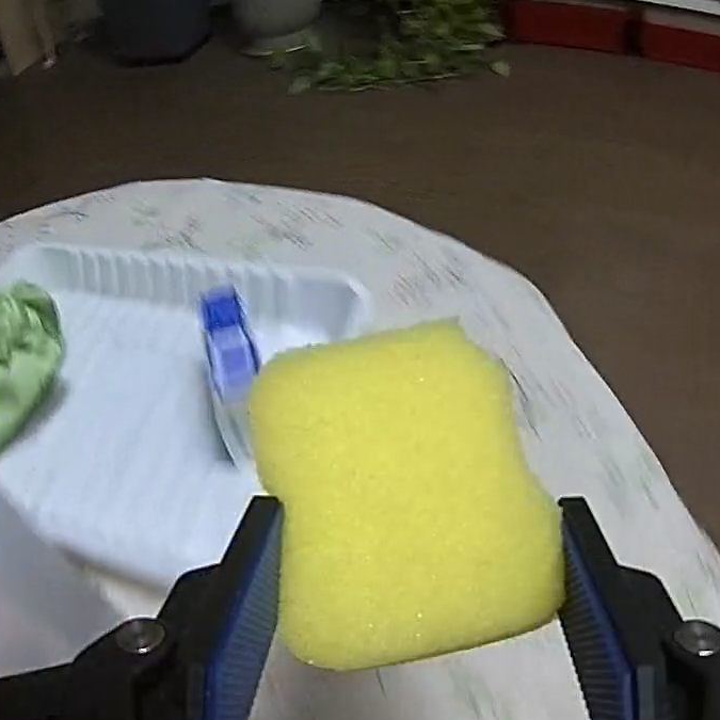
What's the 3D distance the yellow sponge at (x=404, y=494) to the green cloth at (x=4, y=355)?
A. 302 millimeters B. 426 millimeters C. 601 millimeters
A
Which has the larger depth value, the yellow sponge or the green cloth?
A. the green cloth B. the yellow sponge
A
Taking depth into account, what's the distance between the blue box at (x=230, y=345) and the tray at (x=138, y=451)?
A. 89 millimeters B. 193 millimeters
A
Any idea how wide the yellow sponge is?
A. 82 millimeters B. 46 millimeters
B
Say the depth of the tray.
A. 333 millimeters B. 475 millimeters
A
